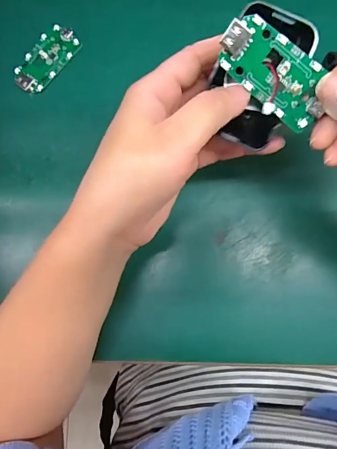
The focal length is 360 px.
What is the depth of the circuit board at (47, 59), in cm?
30.6
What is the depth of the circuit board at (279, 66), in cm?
18.2
